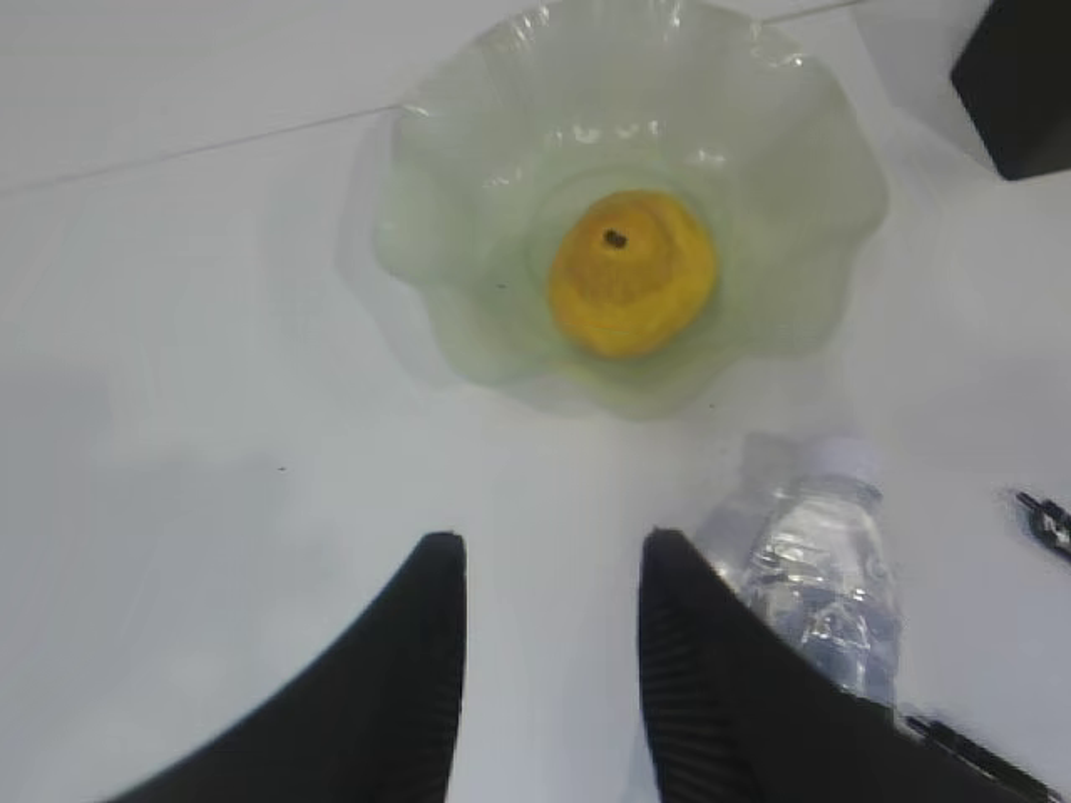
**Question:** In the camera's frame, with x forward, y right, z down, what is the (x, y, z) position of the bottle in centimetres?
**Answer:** [29.3, 9.9, 7.5]

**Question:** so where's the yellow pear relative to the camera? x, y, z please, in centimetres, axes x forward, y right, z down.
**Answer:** [31.6, 3.7, -3.9]

